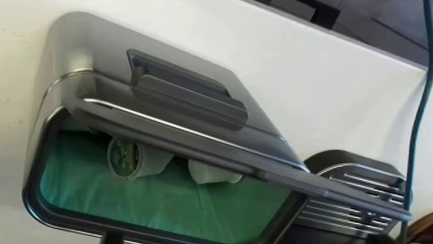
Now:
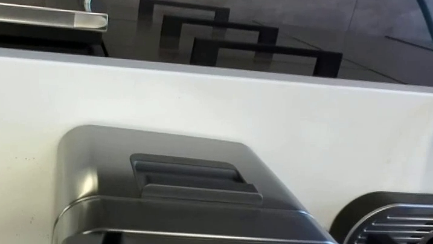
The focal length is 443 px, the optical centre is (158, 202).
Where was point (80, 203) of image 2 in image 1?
[72, 77]
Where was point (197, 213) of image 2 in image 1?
[187, 112]
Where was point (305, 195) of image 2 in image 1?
hidden
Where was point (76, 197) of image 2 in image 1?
[68, 71]
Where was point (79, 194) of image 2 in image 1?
[72, 69]
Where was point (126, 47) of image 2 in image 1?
out of view
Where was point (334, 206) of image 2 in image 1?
[299, 155]
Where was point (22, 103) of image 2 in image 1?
out of view
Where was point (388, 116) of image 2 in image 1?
[369, 78]
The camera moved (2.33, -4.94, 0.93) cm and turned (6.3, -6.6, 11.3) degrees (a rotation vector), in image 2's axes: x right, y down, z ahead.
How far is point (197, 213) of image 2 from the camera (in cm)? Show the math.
In image 1: (187, 112)
Lens distortion: small
Corrected for the turn = (187, 112) rotated by (-6.3, 6.6, -11.3) degrees = (224, 152)
Disparity in y = 152 - 213 = -61 px
Pixels from centre = 152 - 202 = -50 px
Depth = (focal length * move down - pixels from centre * move ahead) / disparity = (443 * (-4.94) - (-50) * 0.93) / (-61) = (-2188.42 - (-46.5)) / (-61) = -2141.92 / (-61) = 35.1 cm
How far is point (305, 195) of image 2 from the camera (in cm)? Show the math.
In image 1: hidden, so can't triangulate
Estimated depth: about 58.9 cm
